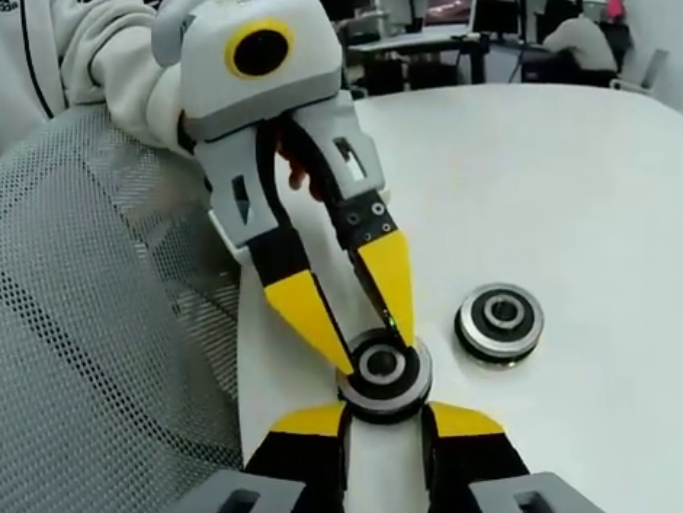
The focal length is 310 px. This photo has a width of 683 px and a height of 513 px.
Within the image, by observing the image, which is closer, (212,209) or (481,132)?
(212,209)

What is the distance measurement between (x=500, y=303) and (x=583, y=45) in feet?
7.08

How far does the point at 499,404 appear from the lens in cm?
11.3

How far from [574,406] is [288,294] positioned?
0.454 feet

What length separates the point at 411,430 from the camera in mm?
116

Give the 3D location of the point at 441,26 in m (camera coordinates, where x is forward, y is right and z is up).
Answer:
(0.602, 0.233, 0.599)

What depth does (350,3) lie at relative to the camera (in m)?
2.94

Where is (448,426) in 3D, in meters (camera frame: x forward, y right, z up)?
(0.084, 0.033, -0.055)

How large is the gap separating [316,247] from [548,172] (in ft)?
0.76

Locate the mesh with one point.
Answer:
(80,348)

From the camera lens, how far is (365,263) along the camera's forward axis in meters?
0.12

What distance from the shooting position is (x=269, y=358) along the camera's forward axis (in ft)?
0.53

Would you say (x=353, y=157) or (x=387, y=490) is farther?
(x=353, y=157)

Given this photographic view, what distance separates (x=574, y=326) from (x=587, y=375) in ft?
0.10

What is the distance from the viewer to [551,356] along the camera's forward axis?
12.1 cm

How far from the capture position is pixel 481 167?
264mm

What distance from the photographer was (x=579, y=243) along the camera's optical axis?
0.17 m

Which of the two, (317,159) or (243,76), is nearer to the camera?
(243,76)
